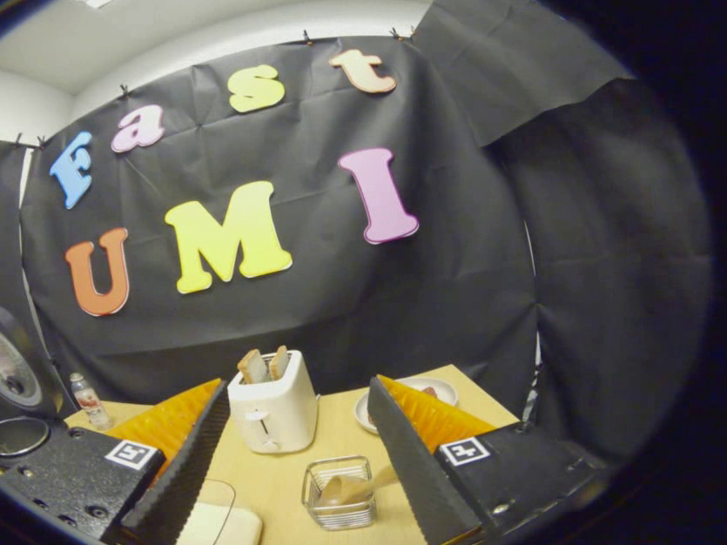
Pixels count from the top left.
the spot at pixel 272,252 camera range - 0.736 m
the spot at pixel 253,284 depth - 0.726 m
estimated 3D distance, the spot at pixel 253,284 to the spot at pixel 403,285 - 0.426 m
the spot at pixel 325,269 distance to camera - 0.752 m
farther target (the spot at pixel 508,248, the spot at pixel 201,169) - the spot at pixel 508,248
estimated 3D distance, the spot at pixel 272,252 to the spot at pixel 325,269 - 0.153 m
